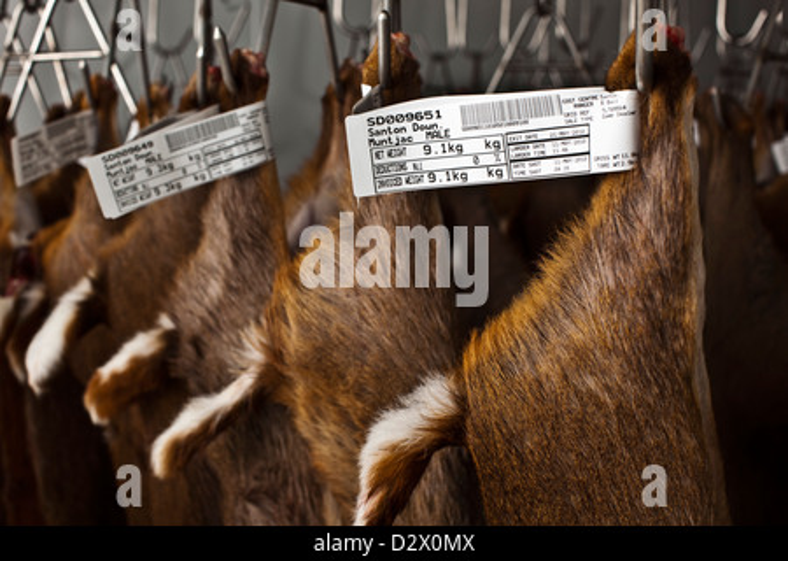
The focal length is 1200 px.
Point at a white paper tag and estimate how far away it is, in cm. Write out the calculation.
Pixel: (492, 137)
Edges: (349, 151), (636, 127)
Apparent span = sqrt((636 - 349)^2 + (151 - 127)^2) = 288 px
True span ≈ 20.1 cm
Depth = focal length * true span / apparent span = 1200 * 20.1 / 288 = 83.8 cm
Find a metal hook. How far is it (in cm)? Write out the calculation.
Pixel: (382, 69)
Edges: (370, 109), (387, 13)
Apparent span = sqrt((387 - 370)^2 + (109 - 13)^2) = 97 px
True span ≈ 7.2 cm
Depth = focal length * true span / apparent span = 1200 * 7.2 / 97 = 89.1 cm
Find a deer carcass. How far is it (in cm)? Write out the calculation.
Pixel: (583, 358)
Edges: (499, 523), (689, 60)
Apparent span = sqrt((689 - 499)^2 + (523 - 60)^2) = 500 px
True span ≈ 35.0 cm
Depth = focal length * true span / apparent span = 1200 * 35.0 / 500 = 84.0 cm
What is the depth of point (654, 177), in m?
0.81
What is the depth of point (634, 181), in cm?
81.8
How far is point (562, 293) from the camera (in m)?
0.85
